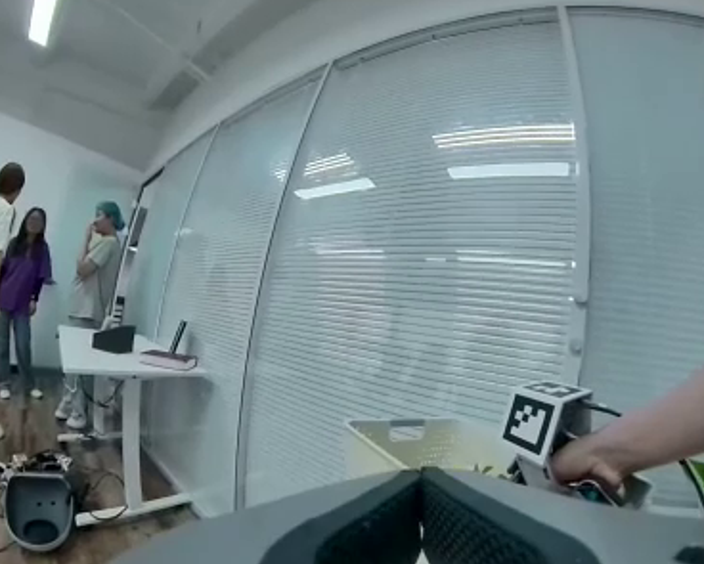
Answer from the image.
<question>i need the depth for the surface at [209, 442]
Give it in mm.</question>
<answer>approx. 1198 millimetres</answer>
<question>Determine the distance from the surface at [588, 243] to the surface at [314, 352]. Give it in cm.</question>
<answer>approx. 83.1 centimetres</answer>
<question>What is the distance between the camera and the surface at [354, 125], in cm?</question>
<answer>approx. 112.1 centimetres</answer>
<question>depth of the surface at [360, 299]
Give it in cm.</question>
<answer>approx. 86.5 centimetres</answer>
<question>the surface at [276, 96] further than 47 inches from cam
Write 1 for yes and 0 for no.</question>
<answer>1</answer>
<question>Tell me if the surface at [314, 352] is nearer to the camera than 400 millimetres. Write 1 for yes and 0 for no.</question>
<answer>0</answer>
